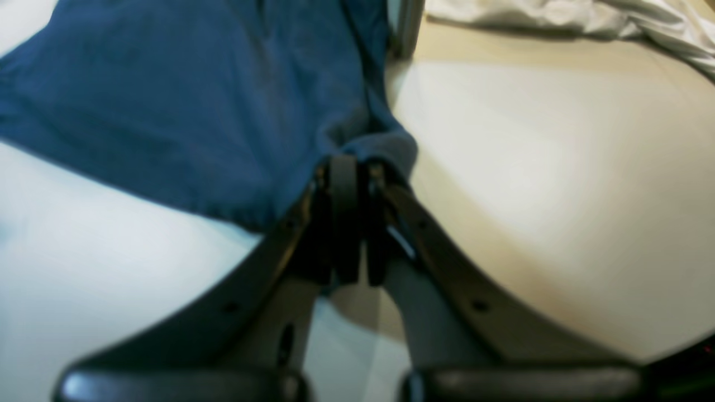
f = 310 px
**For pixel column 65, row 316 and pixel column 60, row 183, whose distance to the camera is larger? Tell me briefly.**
Pixel column 60, row 183 is more distant.

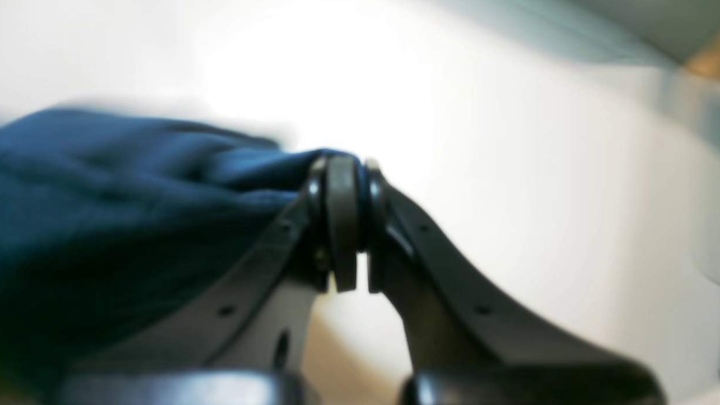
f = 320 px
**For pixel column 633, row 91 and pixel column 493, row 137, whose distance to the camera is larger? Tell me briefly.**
Pixel column 633, row 91 is more distant.

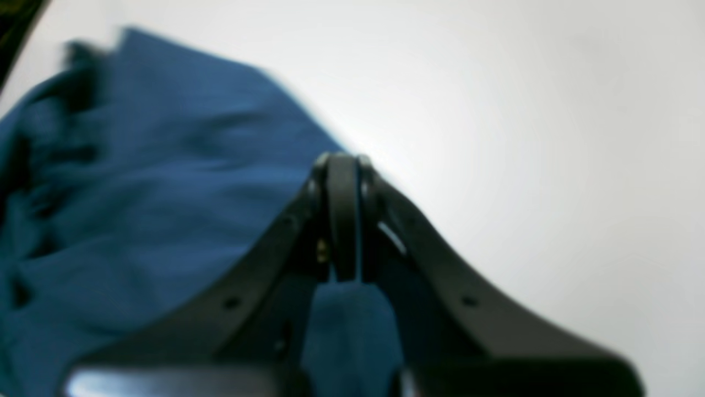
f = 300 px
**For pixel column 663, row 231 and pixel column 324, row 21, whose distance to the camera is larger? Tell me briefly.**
Pixel column 324, row 21 is more distant.

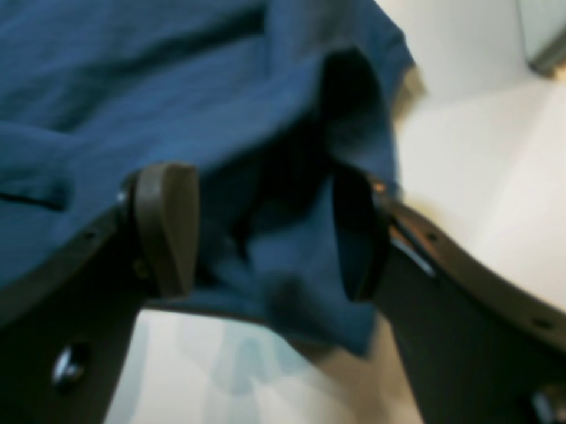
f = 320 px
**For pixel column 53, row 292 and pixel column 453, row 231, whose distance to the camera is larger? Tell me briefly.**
Pixel column 453, row 231 is more distant.

